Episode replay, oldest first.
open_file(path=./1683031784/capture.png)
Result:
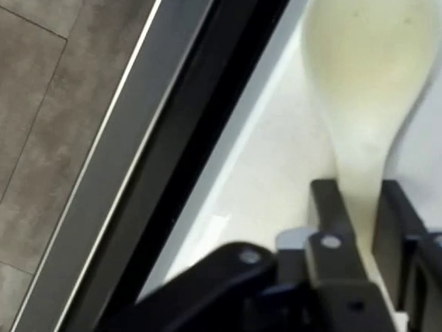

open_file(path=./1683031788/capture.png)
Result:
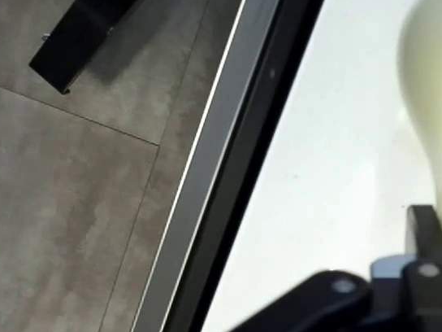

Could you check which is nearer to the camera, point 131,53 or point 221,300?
Point 221,300.

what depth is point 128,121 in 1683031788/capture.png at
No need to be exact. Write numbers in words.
One hundred twenty-one centimetres.

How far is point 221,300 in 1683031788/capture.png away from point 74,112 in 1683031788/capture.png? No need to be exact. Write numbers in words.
Ninety-six centimetres.

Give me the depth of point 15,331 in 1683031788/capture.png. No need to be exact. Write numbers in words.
One hundred thirty-five centimetres.

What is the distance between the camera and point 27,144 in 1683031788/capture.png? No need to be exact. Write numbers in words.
One hundred twenty-five centimetres.

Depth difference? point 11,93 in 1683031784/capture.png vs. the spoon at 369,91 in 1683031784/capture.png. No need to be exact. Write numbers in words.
Eighty-nine centimetres.

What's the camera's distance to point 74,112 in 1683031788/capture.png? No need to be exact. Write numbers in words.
One hundred twenty-two centimetres.

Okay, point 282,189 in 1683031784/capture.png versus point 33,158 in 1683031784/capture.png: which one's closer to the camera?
Point 282,189 in 1683031784/capture.png.

